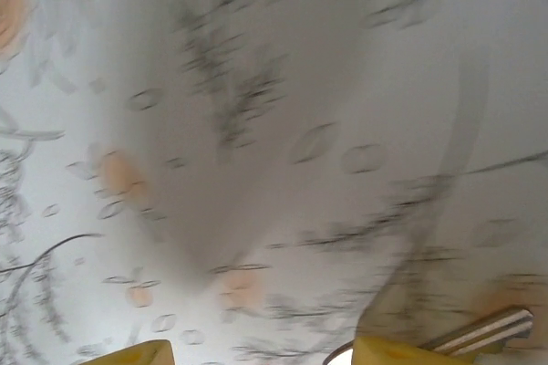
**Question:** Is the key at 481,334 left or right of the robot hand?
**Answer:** right

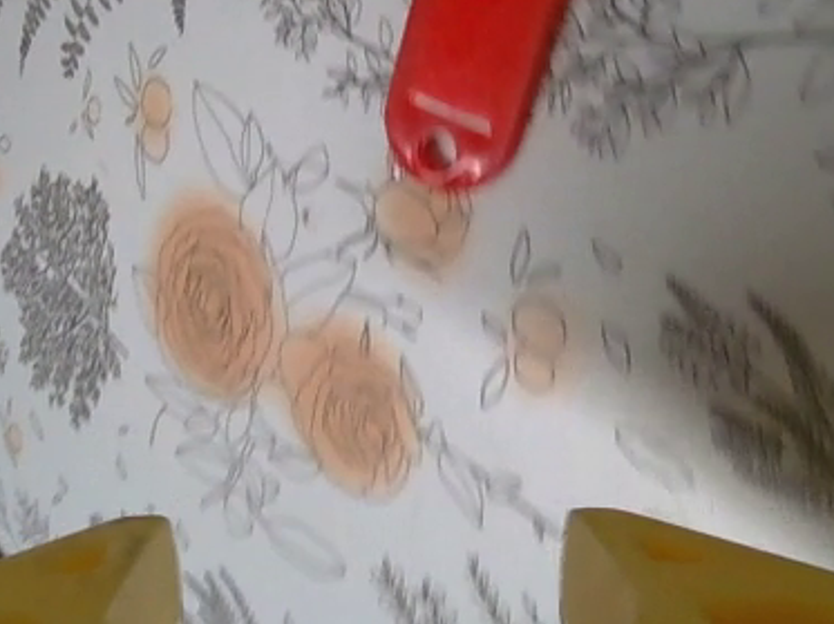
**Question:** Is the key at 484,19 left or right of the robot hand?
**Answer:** right

